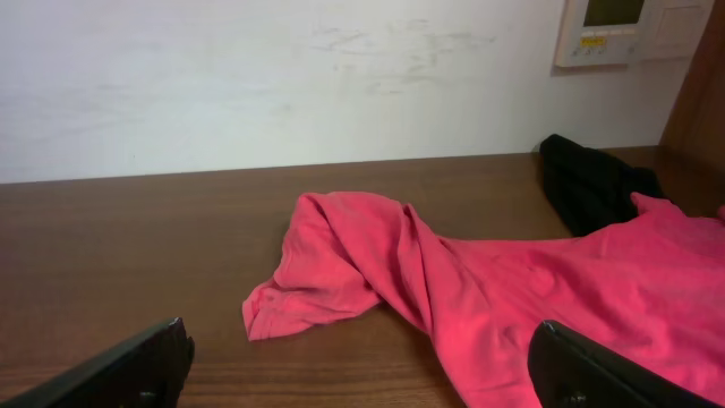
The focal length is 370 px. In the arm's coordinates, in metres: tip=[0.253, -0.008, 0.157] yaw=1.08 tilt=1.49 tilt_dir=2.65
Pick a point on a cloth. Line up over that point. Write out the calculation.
Cloth: at (628, 282)
Going straight down, the gripper lands: below the picture
Error right in the picture ≈ 0.216 m
Error up in the picture ≈ 0.169 m
Picture right, in the arm's axes = (cos(yaw), sin(yaw)) = (cos(1.08), sin(1.08)) = (0.471, 0.882)
Picture up, in the arm's axes = (-sin(yaw), cos(yaw)) = (-0.882, 0.471)
Move = error right × picture right + error up × picture up = 0.216 × (0.471, 0.882) + 0.169 × (-0.882, 0.471) = (-0.047, 0.270) m
New position = tip + move = (0.253, -0.008) + (-0.047, 0.270) = (0.206, 0.262) m
Distance to move = √((-0.047)² + 0.270²) = 0.274 m
Lined up before the move (within 0.02 m)? 0.274 ≥ 0.02, so no
